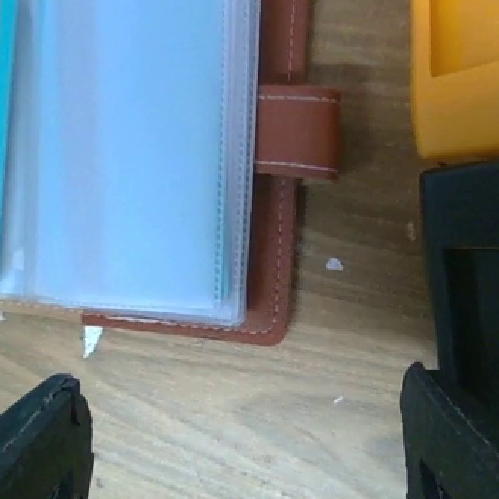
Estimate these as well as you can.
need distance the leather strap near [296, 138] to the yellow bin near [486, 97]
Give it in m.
0.049 meters
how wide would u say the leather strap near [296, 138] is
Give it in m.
0.020 meters
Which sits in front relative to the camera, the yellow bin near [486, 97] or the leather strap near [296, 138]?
The yellow bin
